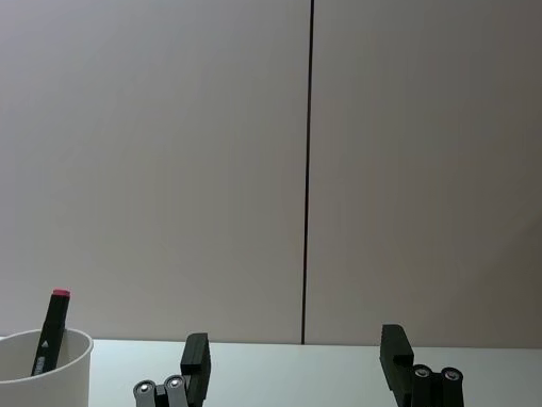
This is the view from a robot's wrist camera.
Distance from the surface at (437, 186) to the surface at (449, 28)? 19.3 cm
Distance of the surface at (72, 148) relative to the surface at (351, 37)? 38.0 cm
In this photo, does the surface at (69, 229) lie less than 40 cm from the point the shot was taken from? (yes/no) no
How far back from the lens is the surface at (72, 148)? 55.0 cm
